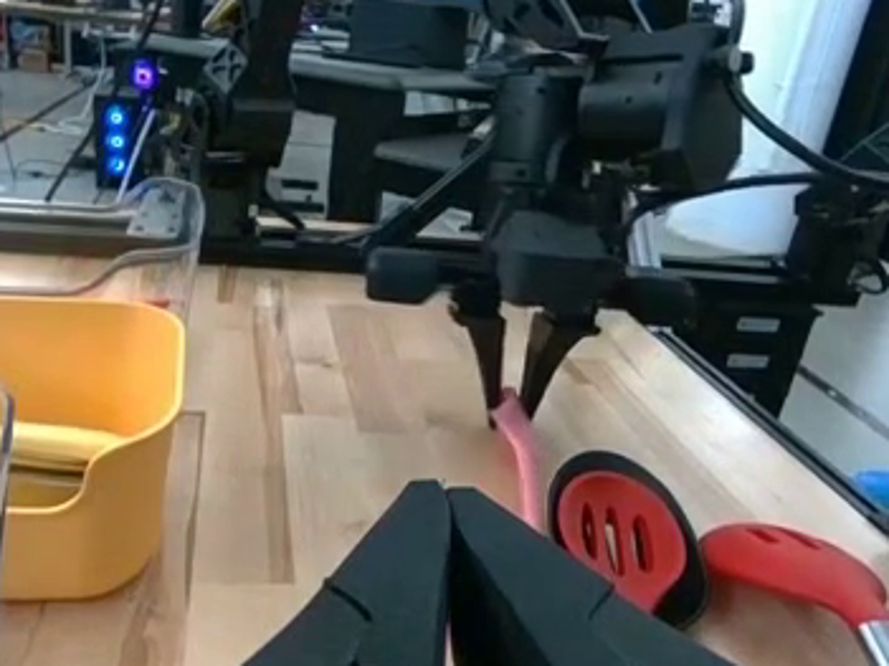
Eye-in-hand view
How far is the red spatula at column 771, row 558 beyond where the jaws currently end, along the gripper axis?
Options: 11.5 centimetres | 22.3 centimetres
22.3 centimetres
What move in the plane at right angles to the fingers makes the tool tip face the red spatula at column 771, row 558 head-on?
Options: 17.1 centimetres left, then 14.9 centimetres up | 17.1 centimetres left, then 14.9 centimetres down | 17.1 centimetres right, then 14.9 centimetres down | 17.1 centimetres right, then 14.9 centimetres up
17.1 centimetres right, then 14.9 centimetres down
